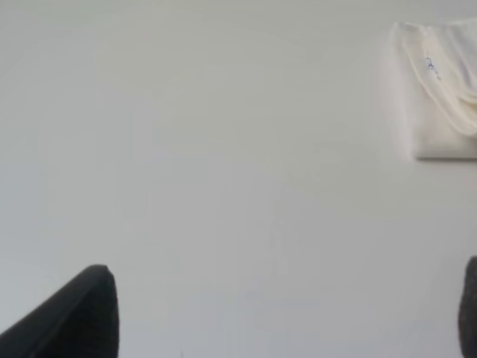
> How far the fingers are from the small printed label at (432, 68)?
A: 0.431 metres
B: 0.197 metres
A
